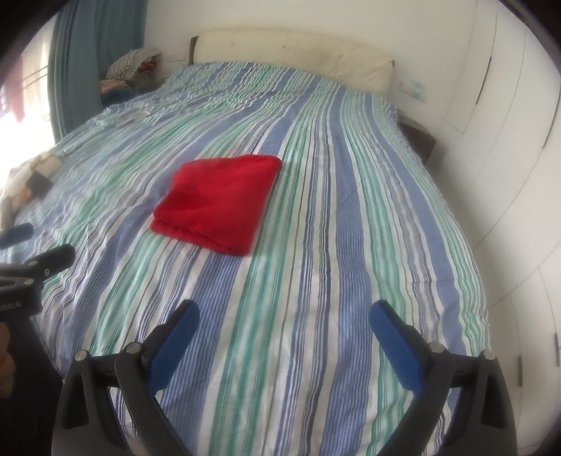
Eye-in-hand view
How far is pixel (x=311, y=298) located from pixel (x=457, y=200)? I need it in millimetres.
1493 millimetres

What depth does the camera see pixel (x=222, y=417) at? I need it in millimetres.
181 millimetres

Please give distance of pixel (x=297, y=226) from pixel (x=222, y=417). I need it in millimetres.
319 millimetres

